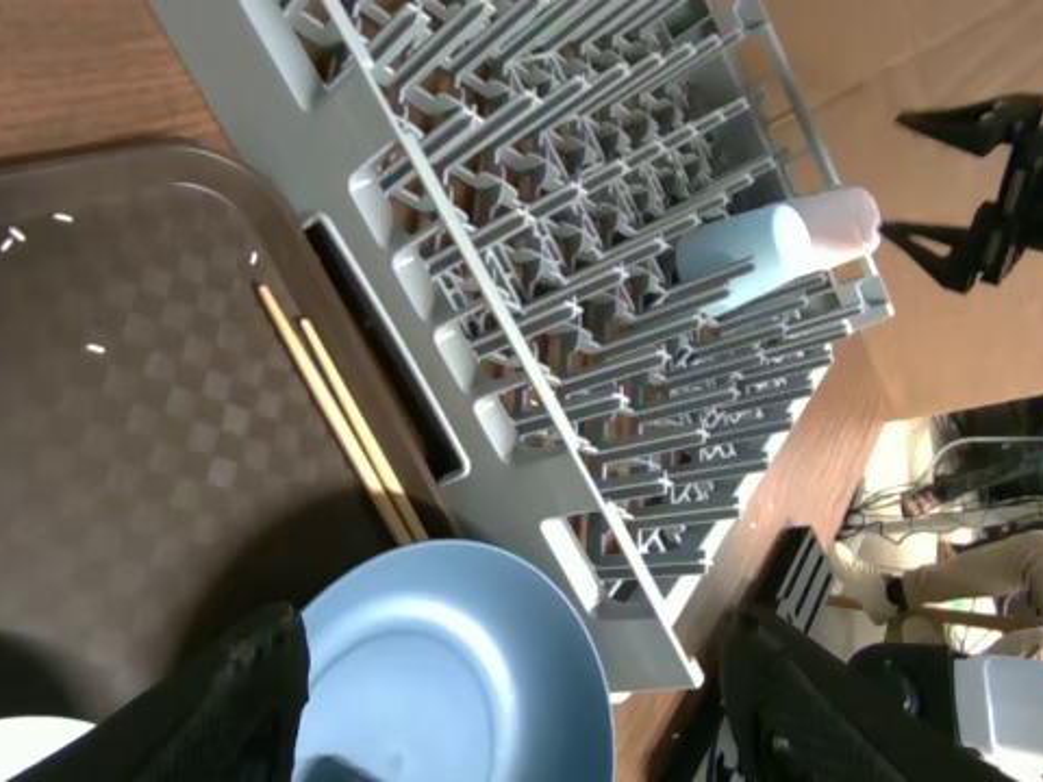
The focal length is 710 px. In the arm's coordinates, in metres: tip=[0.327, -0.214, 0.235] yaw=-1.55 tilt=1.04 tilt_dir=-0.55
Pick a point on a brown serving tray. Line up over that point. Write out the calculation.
Brown serving tray: pixel (159, 502)
Where the gripper would land: (80, 643)
Offset right in the picture ≈ 0.018 m
Offset up in the picture ≈ 0.056 m
Picture right, in the arm's axes = (cos(yaw), sin(yaw)) = (cos(-1.55), sin(-1.55)) = (0.021, -1.000)
Picture up, in the arm's axes = (-sin(yaw), cos(yaw)) = (1.000, 0.021)
Move = offset right × picture right + offset up × picture up = 0.018 × (0.021, -1.000) + 0.056 × (1.000, 0.021) = (0.056, -0.017) m
Goal = tip + move = (0.327, -0.214) + (0.056, -0.017) = (0.383, -0.231) m
Length of the move = √(0.056² + (-0.017)²) = 0.059 m
Lined up to begin with (within 0.02 m)? 0.059 ≥ 0.02, so no
